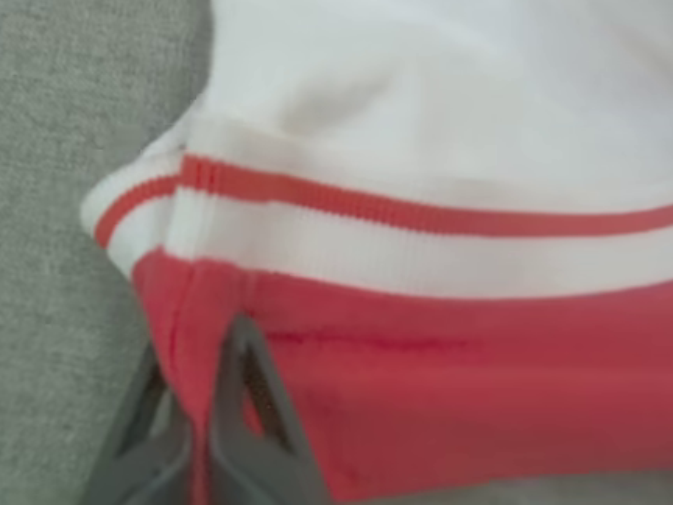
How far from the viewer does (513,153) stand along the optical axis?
0.16m

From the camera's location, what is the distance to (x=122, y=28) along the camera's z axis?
0.15 m

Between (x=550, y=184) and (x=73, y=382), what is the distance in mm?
97

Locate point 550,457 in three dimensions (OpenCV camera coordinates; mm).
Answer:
(34, 33, 126)

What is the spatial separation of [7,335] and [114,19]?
0.07m

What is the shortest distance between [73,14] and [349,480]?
0.10m

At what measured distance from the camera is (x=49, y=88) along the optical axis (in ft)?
0.45

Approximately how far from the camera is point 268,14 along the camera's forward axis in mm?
153

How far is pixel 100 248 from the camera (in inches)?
4.72

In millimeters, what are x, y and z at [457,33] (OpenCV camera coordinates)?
(25, -46, 170)

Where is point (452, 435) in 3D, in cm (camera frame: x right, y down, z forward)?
(1.8, 2.9, 12.0)

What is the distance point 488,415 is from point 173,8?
0.10 m

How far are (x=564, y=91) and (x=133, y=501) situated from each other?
135 millimetres

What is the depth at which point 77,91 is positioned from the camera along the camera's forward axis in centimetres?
13.8

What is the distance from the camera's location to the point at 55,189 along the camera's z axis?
0.407ft

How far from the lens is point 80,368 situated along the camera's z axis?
109 millimetres

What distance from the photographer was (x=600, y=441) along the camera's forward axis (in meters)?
0.13
